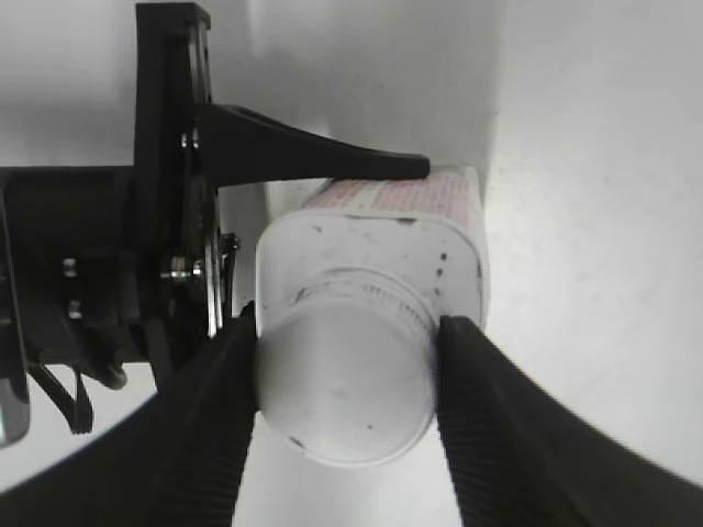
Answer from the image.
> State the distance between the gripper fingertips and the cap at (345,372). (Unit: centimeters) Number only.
1.7
